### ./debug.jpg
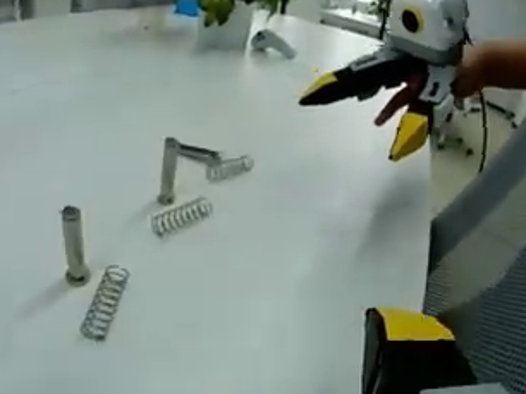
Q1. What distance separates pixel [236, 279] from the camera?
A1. 252 millimetres

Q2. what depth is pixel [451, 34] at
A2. 294 millimetres

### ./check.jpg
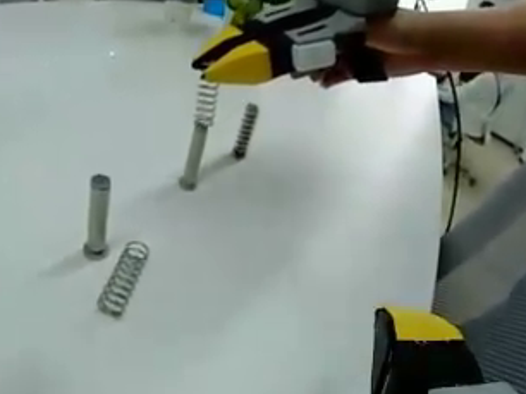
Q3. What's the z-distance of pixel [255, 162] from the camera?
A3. 379 millimetres

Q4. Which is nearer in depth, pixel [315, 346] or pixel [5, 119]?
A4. pixel [315, 346]

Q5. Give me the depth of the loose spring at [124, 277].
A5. 203 millimetres

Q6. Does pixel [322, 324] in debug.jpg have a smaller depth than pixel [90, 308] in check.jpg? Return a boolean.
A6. false

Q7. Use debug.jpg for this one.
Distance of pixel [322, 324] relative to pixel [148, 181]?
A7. 199 millimetres

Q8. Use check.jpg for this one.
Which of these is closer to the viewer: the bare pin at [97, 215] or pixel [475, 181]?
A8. the bare pin at [97, 215]

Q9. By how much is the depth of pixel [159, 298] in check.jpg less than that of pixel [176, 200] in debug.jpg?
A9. 105 millimetres

